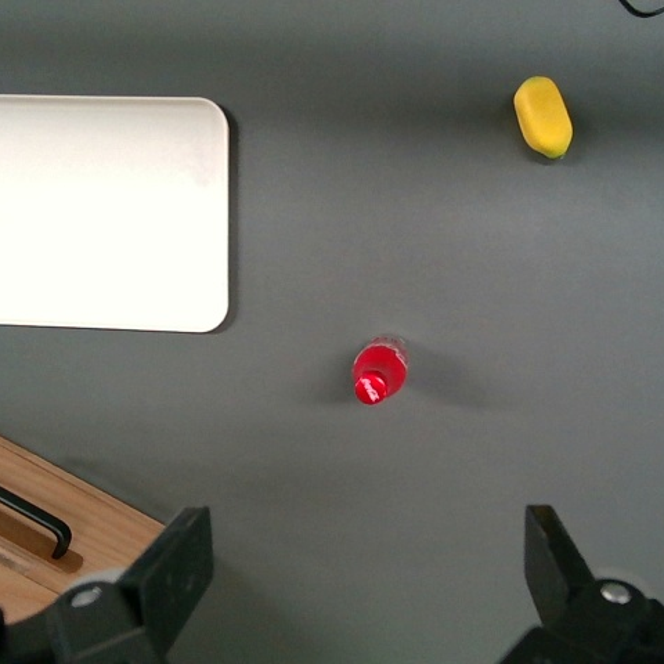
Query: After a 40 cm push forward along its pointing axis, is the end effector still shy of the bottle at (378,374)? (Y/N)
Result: N.
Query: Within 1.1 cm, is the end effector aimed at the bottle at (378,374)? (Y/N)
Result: N.
